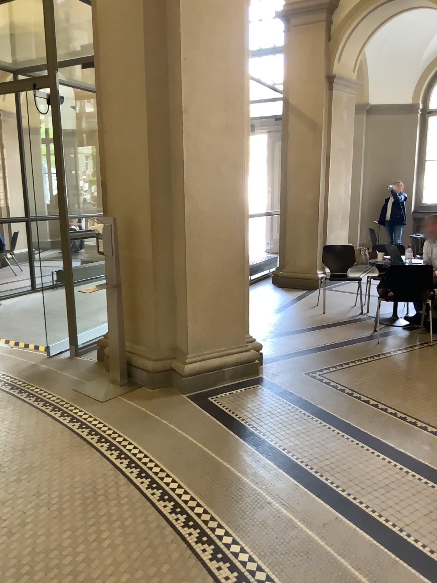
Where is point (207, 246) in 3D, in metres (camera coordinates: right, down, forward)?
(-0.09, -0.34, 3.72)

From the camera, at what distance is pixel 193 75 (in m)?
3.44

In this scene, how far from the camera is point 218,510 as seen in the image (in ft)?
7.74

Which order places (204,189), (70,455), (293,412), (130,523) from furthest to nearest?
(204,189), (293,412), (70,455), (130,523)

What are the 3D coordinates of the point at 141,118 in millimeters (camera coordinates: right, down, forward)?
(-586, -1282, 3629)

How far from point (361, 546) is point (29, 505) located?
159 cm

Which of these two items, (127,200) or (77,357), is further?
(77,357)

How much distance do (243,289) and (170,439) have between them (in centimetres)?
143

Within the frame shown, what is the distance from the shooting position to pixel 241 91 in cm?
362

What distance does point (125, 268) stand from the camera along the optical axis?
3955mm

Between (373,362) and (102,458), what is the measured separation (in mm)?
2599

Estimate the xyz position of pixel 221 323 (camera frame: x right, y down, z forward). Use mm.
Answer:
(11, 271, 3916)

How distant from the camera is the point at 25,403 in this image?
11.8 feet

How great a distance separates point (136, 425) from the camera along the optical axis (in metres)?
3.21

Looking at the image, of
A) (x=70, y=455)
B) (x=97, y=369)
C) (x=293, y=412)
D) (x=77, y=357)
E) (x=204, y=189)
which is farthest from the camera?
(x=77, y=357)

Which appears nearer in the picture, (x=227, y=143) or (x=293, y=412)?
(x=293, y=412)

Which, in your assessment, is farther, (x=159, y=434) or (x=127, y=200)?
(x=127, y=200)

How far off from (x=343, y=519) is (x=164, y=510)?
2.82ft

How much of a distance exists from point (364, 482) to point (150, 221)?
2.36m

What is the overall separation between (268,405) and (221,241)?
1.29 meters

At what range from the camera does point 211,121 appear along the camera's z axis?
356 centimetres

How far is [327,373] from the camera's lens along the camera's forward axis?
412cm

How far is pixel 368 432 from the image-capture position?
10.2 ft
